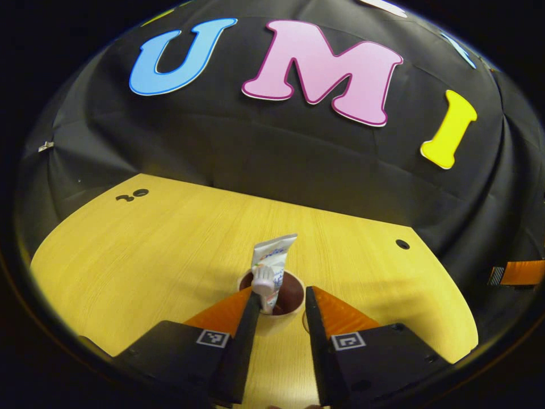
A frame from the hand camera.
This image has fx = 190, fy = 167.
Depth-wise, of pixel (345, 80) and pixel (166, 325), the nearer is pixel (166, 325).
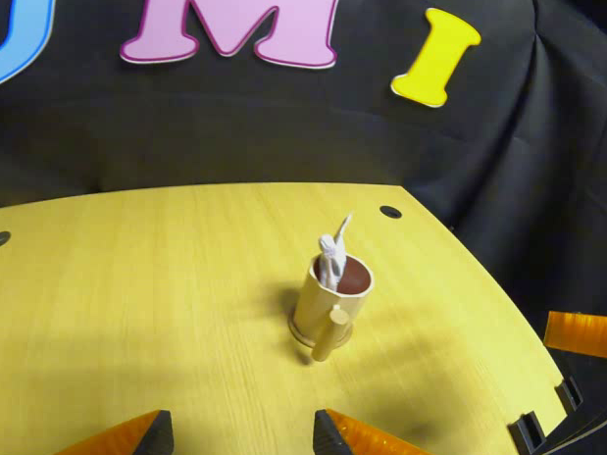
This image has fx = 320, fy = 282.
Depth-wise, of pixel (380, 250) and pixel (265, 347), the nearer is pixel (265, 347).
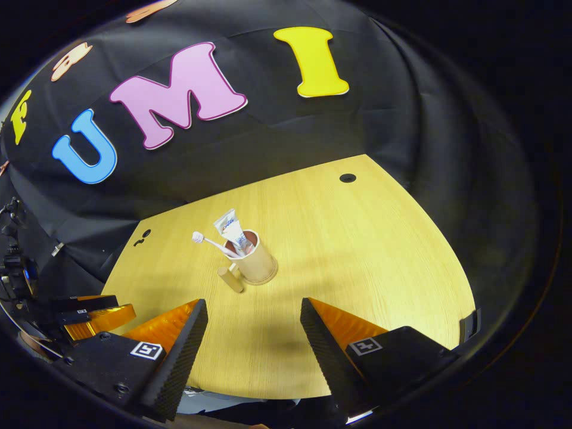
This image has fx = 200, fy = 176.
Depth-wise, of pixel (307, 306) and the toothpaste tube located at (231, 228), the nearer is pixel (307, 306).
